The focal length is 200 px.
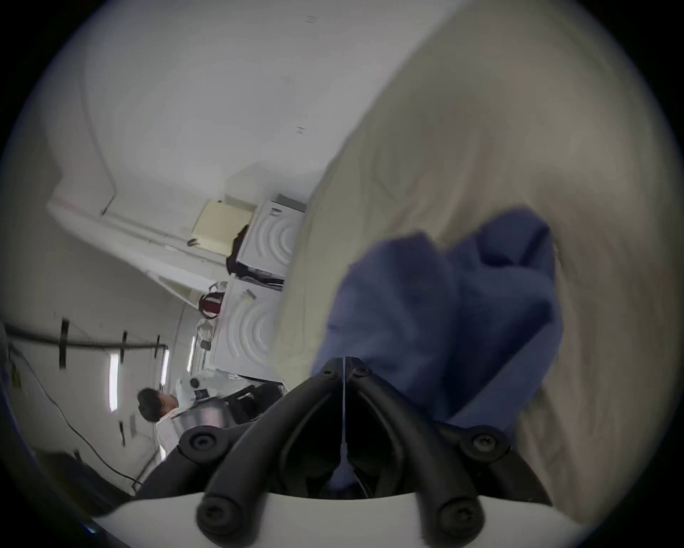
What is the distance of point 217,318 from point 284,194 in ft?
3.463

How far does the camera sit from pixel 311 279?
0.597 meters

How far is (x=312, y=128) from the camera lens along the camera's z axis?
0.961 metres

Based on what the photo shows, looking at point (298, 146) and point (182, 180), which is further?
point (182, 180)

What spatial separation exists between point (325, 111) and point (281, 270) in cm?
99.5

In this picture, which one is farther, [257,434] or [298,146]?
[298,146]

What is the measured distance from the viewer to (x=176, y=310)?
11.215 feet

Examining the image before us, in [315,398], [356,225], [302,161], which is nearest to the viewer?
[315,398]

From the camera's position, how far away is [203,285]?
198.4cm

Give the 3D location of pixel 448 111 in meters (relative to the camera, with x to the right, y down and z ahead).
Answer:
(0.153, -0.234, 0.203)

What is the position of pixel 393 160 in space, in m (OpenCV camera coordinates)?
(0.094, -0.205, 0.323)

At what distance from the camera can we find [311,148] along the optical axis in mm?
1090

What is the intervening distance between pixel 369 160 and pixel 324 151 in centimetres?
81.4

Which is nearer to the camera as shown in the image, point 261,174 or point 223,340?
point 223,340

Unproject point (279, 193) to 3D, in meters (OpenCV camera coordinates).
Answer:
(-0.505, -0.651, 1.498)

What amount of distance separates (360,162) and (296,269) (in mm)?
564

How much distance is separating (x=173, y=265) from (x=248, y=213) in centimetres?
116.4

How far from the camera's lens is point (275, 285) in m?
1.308

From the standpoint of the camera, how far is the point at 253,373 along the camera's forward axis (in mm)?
1005

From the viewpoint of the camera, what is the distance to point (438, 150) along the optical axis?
210mm

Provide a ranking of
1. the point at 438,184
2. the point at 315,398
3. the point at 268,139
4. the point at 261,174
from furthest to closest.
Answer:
the point at 261,174, the point at 268,139, the point at 438,184, the point at 315,398

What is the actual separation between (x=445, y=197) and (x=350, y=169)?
1.743 ft

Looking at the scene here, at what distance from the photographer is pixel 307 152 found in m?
1.124
